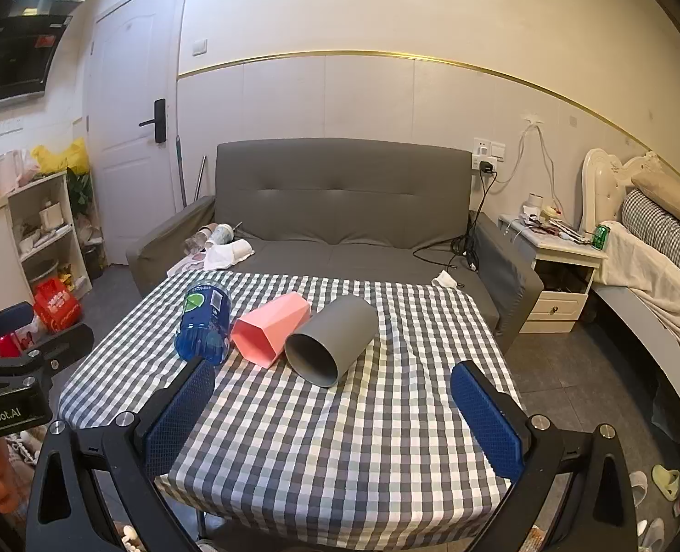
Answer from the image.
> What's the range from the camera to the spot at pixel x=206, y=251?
105 cm
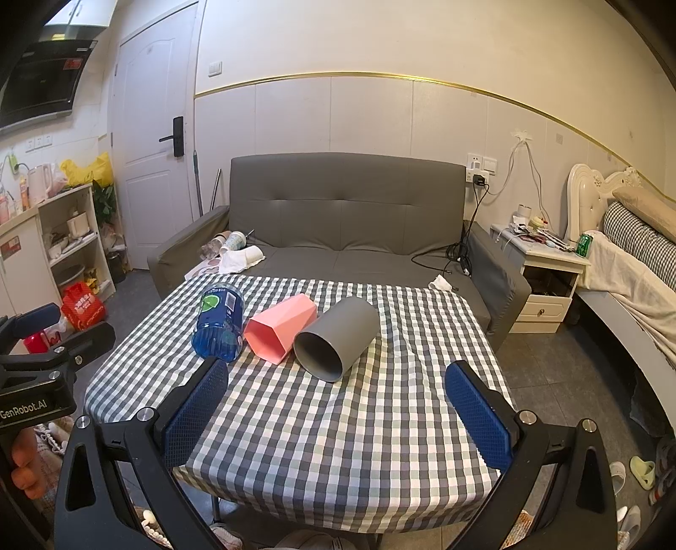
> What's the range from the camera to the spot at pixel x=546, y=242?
95 cm
